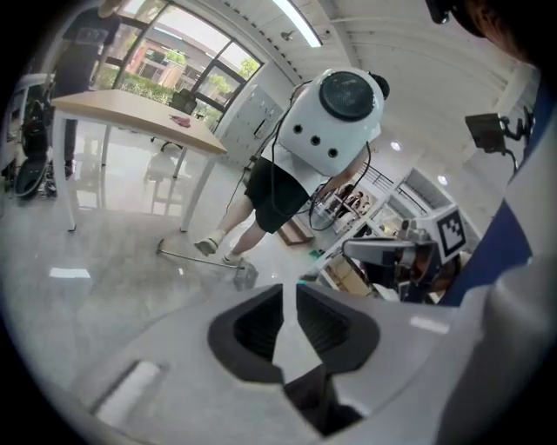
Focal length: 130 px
How far away from the viewer does the surface at (171, 220) sit, in meters?
Approx. 0.91 meters.
Which is further into the scene, the surface at (277, 242) or the surface at (396, 262)?
The surface at (277, 242).
Who's closer to the camera, the surface at (313, 264) or the surface at (219, 112)?
The surface at (313, 264).
Which object has the greater depth, the surface at (318, 239) or the surface at (223, 149)?
The surface at (318, 239).
